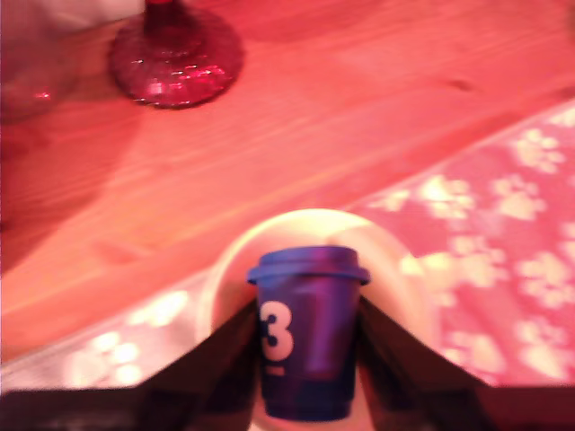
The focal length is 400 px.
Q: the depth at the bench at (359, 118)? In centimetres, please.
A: Approx. 27.5 centimetres.
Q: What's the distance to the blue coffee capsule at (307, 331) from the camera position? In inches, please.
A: Approx. 3.9 inches.
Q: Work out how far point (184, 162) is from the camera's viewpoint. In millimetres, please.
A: Approx. 253 millimetres.
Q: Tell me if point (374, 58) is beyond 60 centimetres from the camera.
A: Nope.
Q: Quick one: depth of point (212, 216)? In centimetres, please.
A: Approx. 23.9 centimetres.
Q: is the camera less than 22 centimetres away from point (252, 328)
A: Yep.
